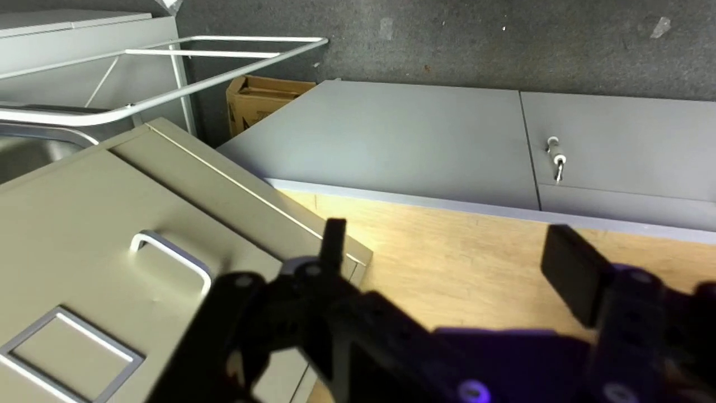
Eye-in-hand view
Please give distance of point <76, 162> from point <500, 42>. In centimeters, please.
108 centimeters

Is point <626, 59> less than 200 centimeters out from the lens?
yes

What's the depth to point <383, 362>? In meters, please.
0.08 meters

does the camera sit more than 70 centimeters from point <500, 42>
yes

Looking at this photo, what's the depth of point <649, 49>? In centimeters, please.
107 centimeters

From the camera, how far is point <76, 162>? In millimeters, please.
433 millimeters

